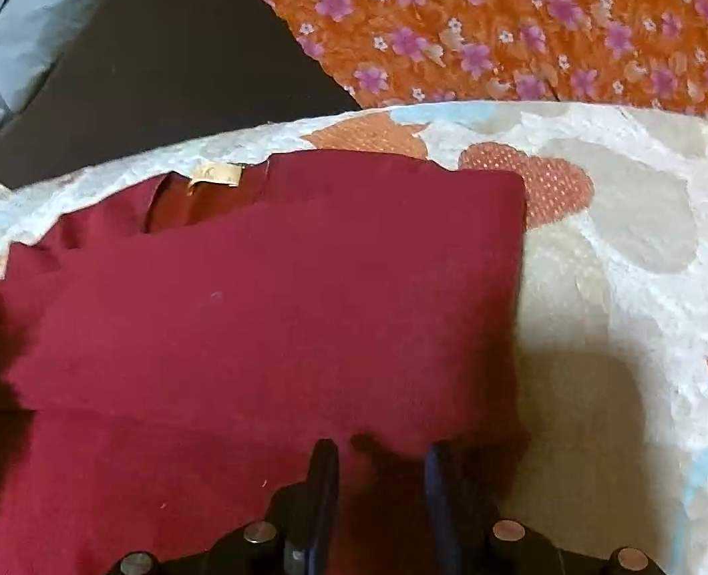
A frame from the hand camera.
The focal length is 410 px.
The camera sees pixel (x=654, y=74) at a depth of 10.5 in.
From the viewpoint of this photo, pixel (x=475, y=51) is 12.2 in away.
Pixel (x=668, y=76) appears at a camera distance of 10.3 in.
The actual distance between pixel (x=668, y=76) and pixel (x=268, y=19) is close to 14.4 in.
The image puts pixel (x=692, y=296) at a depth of 6.8 in.
